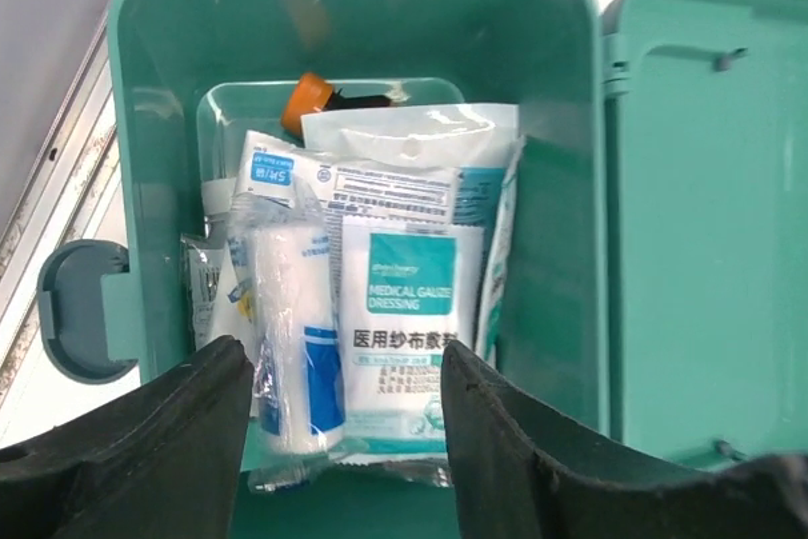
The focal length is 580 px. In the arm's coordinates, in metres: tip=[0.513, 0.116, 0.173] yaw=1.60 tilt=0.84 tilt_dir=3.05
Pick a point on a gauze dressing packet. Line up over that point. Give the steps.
Gauze dressing packet: at (410, 262)
Going straight down, the gripper lands at: (329, 320)
Offset right in the image ≈ 0.034 m
Offset up in the image ≈ 0.020 m
Image right, in the arm's axes = (cos(yaw), sin(yaw)) = (cos(1.60), sin(1.60)) = (-0.029, 1.000)
Image up, in the arm's axes = (-sin(yaw), cos(yaw)) = (-1.000, -0.029)
Move = offset right * image right + offset up * image up = 0.034 * (-0.029, 1.000) + 0.020 * (-1.000, -0.029) = (-0.021, 0.033) m
Target = tip + move = (0.513, 0.116) + (-0.021, 0.033) = (0.492, 0.149) m
Length of the move = sqrt((-0.021)^2 + 0.033^2) = 0.039 m
Lined up already (within 0.02 m)? 0.039 >= 0.02, so no
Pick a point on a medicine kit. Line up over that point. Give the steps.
Medicine kit: at (684, 279)
Going straight down, the gripper lands at: (329, 320)
Offset right in the image ≈ 0.156 m
Offset up in the image ≈ 0.012 m
Image right, in the arm's axes = (cos(yaw), sin(yaw)) = (cos(1.60), sin(1.60)) = (-0.029, 1.000)
Image up, in the arm's axes = (-sin(yaw), cos(yaw)) = (-1.000, -0.029)
Move = offset right * image right + offset up * image up = 0.156 * (-0.029, 1.000) + 0.012 * (-1.000, -0.029) = (-0.017, 0.156) m
Target = tip + move = (0.513, 0.116) + (-0.017, 0.156) = (0.496, 0.272) m
Length of the move = sqrt((-0.017)^2 + 0.156^2) = 0.157 m
Lined up already (within 0.02 m)? 0.157 >= 0.02, so no
